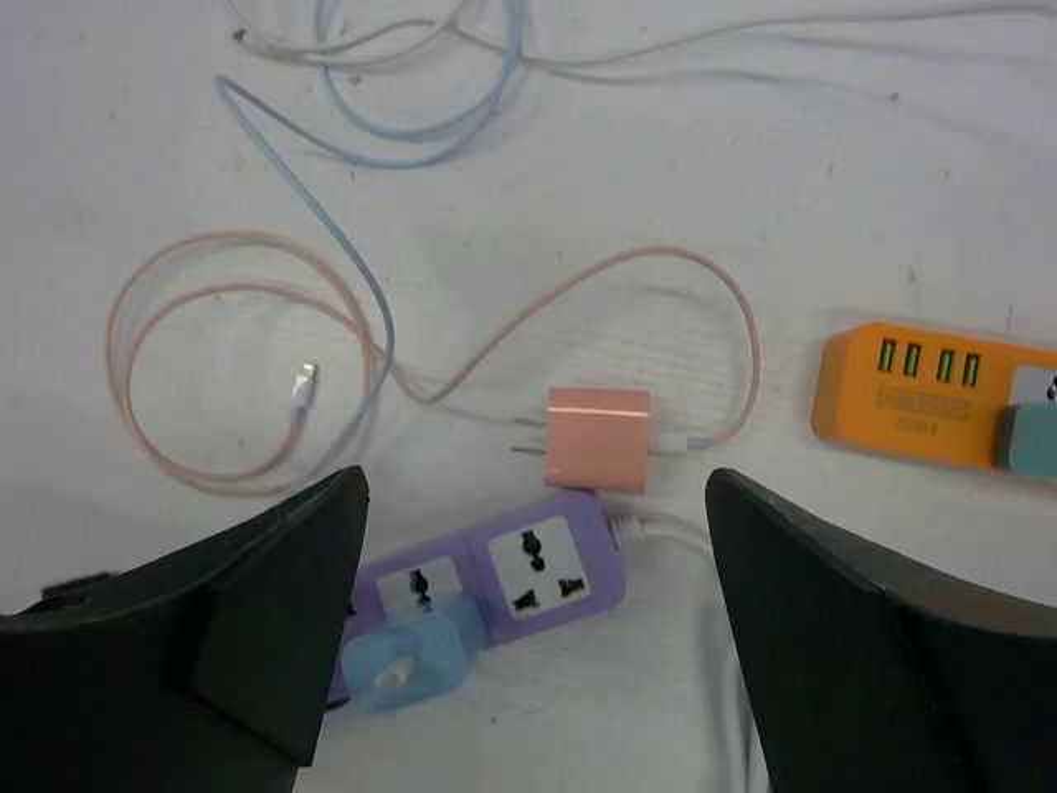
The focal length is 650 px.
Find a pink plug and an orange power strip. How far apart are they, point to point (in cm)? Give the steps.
Pink plug: pixel (598, 438), depth ~ 26.1 cm
Orange power strip: pixel (909, 397), depth ~ 24.6 cm
Gap across the image ~ 11.9 cm
Depth gap = 26.1 - 24.6 = 1.5 cm
Straight-line distance = sqrt(gap across the image**2 + depth gap**2) = sqrt(11.9**2 + 1.5**2) = 12.0 cm
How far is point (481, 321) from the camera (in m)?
0.297
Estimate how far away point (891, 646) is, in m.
0.071
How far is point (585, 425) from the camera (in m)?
0.262
